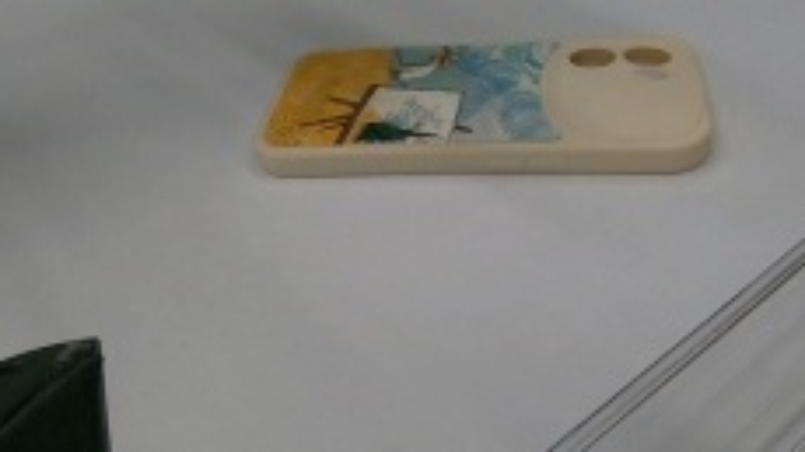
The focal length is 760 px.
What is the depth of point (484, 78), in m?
0.297
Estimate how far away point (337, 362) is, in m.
0.224
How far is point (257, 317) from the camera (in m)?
0.242
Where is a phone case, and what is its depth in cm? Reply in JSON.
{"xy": [551, 106], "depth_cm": 28.4}
